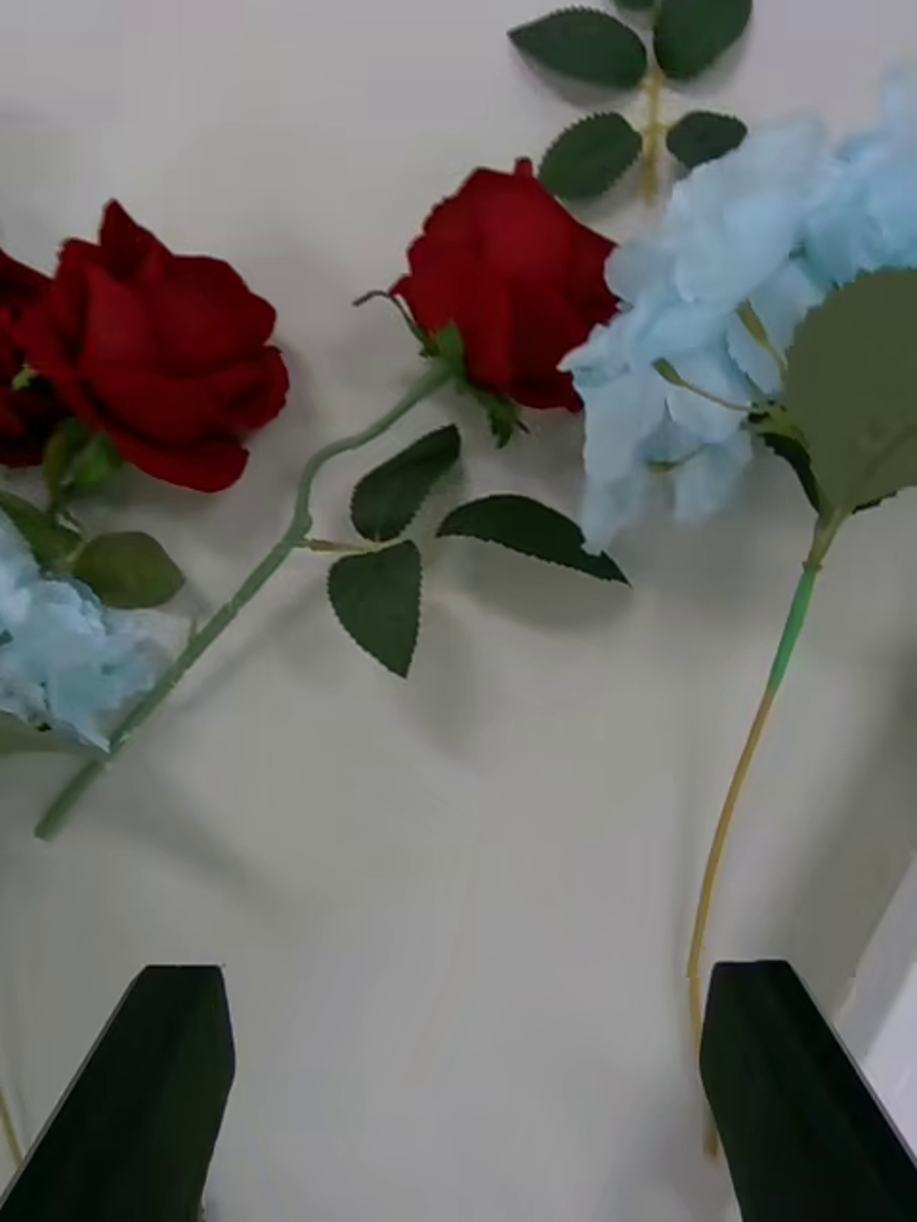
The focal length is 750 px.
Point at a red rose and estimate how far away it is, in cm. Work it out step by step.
Position in the image: (505, 289)
Edge pixels: (462, 354), (586, 227)
Size in the image = sqrt((586 - 462)**2 + (354 - 227)**2) = 177 px
Actual size ~ 5.6 cm
Depth = focal length * actual size / size in the image = 750 * 5.6 / 177 = 23.7 cm
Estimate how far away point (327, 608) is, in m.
0.29
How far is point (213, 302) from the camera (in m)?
0.26
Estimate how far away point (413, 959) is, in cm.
27.3
